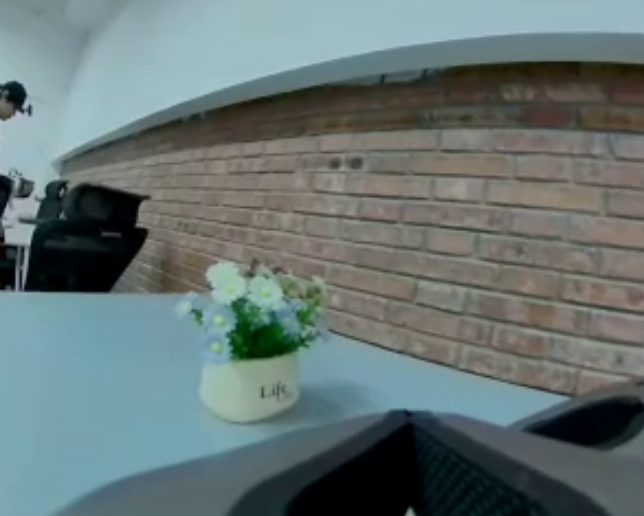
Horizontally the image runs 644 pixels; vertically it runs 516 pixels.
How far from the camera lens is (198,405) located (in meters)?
0.412

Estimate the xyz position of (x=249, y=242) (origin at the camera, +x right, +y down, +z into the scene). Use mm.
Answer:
(-233, -49, 1091)

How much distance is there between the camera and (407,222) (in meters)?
0.735

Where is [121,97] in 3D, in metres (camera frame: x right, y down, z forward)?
(-1.192, -0.891, 1.769)

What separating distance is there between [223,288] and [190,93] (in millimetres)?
1128

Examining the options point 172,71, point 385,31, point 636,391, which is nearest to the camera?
point 636,391

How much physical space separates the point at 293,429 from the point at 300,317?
13.3cm

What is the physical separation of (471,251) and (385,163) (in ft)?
1.018

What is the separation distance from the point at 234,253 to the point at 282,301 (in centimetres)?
80.0

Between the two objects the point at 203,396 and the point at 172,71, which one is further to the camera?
the point at 172,71

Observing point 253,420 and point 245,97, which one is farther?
point 245,97

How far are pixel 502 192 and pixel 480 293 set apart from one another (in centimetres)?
21.7

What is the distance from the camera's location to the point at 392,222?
2.499 ft

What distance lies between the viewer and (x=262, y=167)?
1.086 meters

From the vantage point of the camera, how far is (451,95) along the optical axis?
26.87 inches

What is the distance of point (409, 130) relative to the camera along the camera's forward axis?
29.52 inches

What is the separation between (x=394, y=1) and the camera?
643 mm

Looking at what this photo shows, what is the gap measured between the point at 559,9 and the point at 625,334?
628 millimetres

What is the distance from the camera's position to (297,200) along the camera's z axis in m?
0.966

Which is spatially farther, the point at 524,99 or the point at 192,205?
the point at 192,205

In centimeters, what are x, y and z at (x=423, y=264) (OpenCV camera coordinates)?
(22.0, 1.5, 70.3)

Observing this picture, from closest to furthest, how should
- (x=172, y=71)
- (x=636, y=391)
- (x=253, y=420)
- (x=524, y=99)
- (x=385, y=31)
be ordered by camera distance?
1. (x=636, y=391)
2. (x=253, y=420)
3. (x=524, y=99)
4. (x=385, y=31)
5. (x=172, y=71)

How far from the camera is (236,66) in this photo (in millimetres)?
1007
